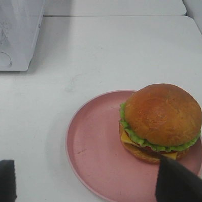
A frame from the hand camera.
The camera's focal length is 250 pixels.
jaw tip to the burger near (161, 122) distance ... 24.1 cm.
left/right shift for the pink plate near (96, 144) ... Right by 2.3 cm.
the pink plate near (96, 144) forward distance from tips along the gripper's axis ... 26.8 cm.
